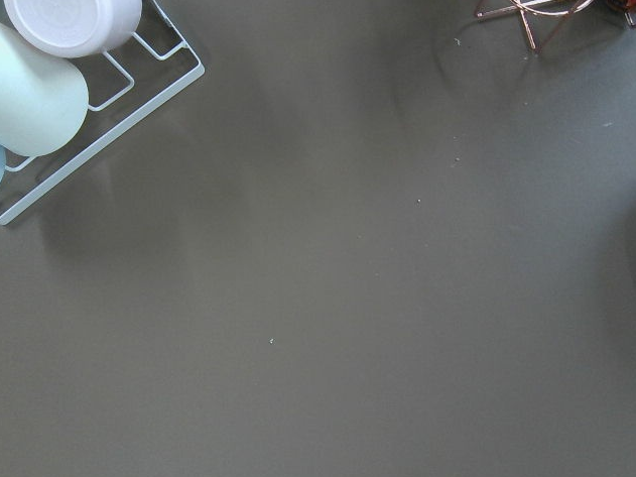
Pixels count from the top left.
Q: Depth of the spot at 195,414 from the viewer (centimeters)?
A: Measured from the camera, the spot at 195,414 is 38.7 cm away.
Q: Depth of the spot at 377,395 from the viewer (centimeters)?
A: Measured from the camera, the spot at 377,395 is 38.4 cm away.
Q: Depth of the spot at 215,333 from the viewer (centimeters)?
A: Measured from the camera, the spot at 215,333 is 39.4 cm away.
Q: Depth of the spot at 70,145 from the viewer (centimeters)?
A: Measured from the camera, the spot at 70,145 is 41.3 cm away.
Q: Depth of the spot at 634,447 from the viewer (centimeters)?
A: Measured from the camera, the spot at 634,447 is 37.2 cm away.
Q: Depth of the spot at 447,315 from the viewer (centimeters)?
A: Measured from the camera, the spot at 447,315 is 38.9 cm away.
